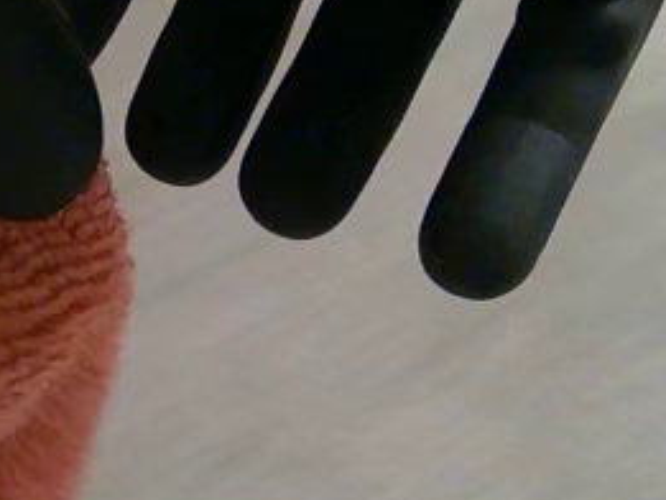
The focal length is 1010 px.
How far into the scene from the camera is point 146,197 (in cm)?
59.1

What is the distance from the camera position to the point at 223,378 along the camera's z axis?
0.581 m

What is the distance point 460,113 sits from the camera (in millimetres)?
590

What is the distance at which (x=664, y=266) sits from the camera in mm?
579

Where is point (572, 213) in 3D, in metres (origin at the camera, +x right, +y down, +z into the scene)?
(0.130, -0.020, 0.583)

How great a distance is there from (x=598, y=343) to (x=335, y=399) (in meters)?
0.146

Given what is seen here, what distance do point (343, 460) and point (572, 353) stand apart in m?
0.139

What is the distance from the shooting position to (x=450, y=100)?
0.591 meters

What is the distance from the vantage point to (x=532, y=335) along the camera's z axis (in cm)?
57.8

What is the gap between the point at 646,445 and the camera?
572mm

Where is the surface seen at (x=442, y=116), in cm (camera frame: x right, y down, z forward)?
(6.0, -7.6, 59.0)

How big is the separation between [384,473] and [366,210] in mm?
149

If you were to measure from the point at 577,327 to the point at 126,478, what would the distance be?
0.881ft

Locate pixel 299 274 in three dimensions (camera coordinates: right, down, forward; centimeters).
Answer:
(-2.0, 1.4, 58.5)

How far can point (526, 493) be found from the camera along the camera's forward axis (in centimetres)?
57.1

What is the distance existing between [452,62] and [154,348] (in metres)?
0.238

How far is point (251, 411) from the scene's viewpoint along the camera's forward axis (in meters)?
0.579
